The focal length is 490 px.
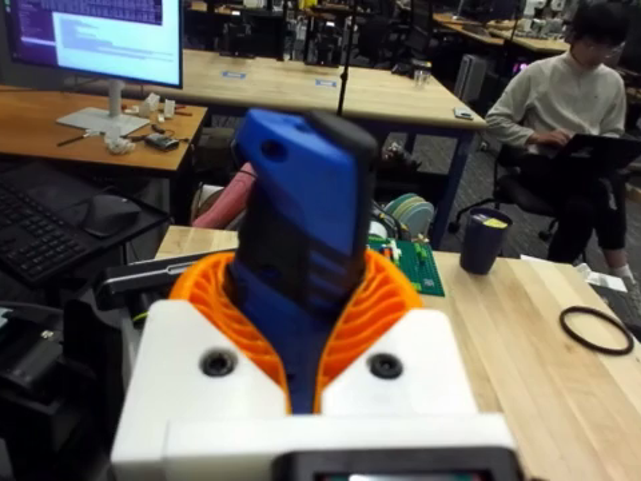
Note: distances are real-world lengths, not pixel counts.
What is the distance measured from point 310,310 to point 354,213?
27mm

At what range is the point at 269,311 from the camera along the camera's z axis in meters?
0.121

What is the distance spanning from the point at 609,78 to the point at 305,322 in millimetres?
2249

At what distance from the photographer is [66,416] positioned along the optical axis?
29.6 centimetres

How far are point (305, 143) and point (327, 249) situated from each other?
0.081 feet

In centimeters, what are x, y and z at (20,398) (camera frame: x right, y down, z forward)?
(-18.6, 9.8, 29.2)

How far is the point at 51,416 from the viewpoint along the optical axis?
28.6 cm

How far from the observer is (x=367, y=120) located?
1820 millimetres

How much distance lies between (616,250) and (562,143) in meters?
0.487

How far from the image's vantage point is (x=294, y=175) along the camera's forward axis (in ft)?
0.359

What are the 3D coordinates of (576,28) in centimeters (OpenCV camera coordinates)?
(96.4, -80.3, 190.1)

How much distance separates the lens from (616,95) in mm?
1976

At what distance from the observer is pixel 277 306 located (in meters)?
0.121

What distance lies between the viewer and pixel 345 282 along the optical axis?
0.385 ft

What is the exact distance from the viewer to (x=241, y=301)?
0.400ft

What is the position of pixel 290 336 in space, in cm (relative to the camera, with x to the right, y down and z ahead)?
(-0.8, 2.4, 12.2)

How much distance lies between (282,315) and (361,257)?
25 mm
